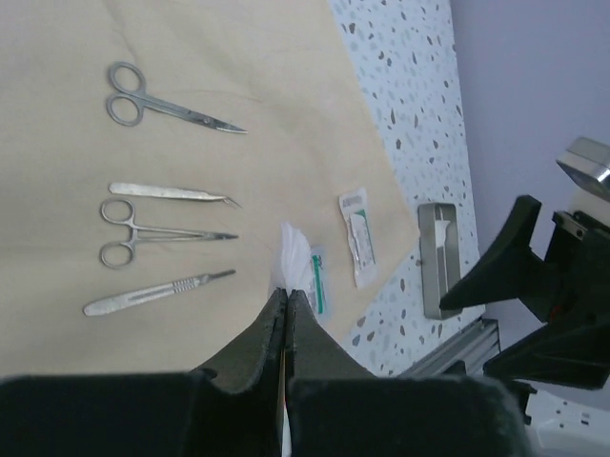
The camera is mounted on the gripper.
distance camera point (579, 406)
Around 495 mm.

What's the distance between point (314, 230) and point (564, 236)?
~254 mm

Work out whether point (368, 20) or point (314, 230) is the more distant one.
Point (368, 20), by depth.

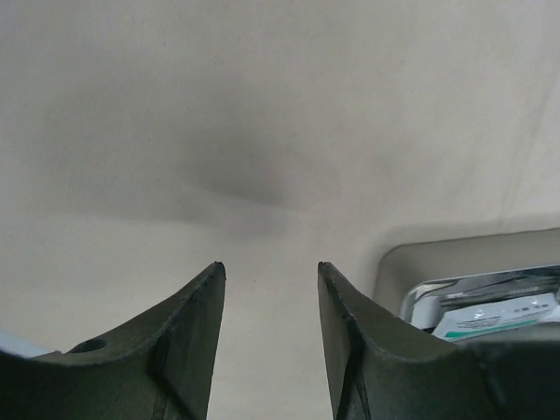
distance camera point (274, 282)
Around 198 mm.

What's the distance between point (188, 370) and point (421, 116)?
~138 mm

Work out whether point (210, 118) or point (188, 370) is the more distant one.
Point (210, 118), by depth.

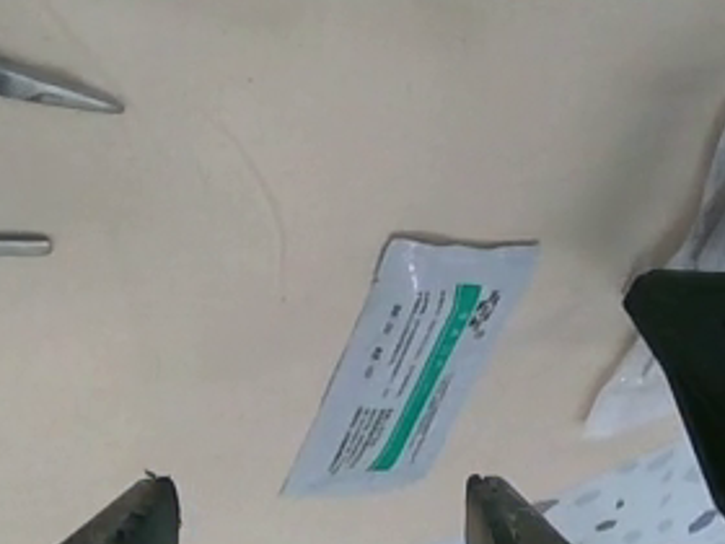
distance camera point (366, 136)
Around 230 mm.

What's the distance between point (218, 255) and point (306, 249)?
~22 mm

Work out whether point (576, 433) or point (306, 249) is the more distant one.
Point (576, 433), by depth.

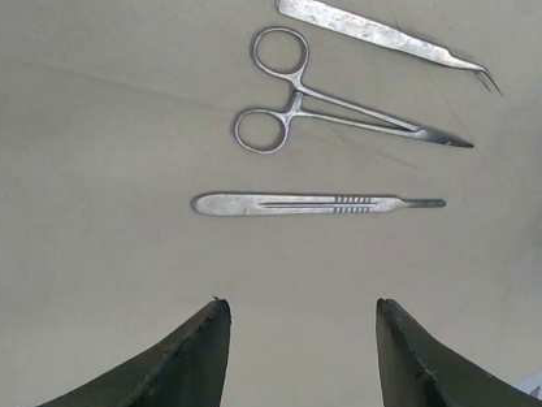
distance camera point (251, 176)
Around 246 mm.

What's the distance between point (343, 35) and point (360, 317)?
~157 mm

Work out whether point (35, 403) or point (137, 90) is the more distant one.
Point (35, 403), by depth.

